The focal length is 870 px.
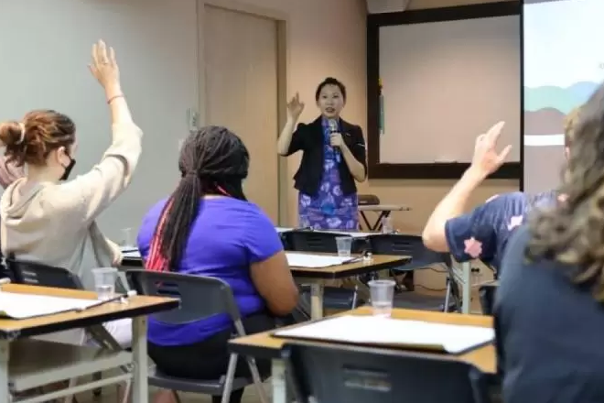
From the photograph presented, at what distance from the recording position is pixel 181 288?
115 inches

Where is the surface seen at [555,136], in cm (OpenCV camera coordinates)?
(209, -54, 707)

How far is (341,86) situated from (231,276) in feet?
10.3

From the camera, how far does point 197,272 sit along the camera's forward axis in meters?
3.02

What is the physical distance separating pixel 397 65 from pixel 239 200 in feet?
17.0

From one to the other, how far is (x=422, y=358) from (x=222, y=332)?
151 cm

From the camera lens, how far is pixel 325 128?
5910mm

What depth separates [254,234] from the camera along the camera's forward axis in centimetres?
297

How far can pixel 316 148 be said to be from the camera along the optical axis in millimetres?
5897

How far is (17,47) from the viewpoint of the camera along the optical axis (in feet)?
17.2

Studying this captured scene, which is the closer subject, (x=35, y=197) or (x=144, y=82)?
(x=35, y=197)

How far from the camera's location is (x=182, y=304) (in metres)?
2.92

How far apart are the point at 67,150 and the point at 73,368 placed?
3.58 ft

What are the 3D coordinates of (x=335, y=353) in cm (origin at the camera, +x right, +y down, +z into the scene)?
(6, 29, 164)

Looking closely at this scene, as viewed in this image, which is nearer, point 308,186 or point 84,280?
point 84,280

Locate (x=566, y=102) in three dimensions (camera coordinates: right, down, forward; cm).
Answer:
(216, -81, 698)

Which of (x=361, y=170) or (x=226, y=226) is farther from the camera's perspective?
(x=361, y=170)

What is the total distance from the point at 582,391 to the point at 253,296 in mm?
1876

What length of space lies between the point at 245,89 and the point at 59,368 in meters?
4.59

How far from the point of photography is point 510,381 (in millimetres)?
1394

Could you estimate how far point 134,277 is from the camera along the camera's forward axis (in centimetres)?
306

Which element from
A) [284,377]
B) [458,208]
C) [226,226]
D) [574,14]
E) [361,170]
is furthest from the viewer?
[574,14]

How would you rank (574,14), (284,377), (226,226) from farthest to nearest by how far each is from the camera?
(574,14) > (226,226) > (284,377)
